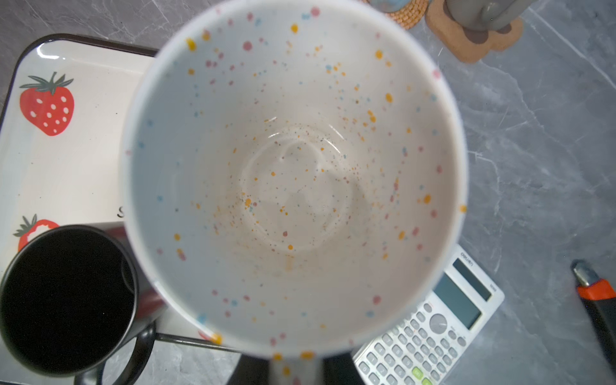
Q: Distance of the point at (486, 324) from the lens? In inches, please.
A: 9.4 inches
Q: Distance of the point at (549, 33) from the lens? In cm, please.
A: 27.8 centimeters
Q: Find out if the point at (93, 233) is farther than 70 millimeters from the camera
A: Yes
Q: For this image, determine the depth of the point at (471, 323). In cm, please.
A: 22.5 centimeters
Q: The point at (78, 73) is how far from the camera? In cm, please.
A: 23.7 centimeters
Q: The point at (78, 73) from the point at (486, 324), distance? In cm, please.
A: 51.9 centimeters
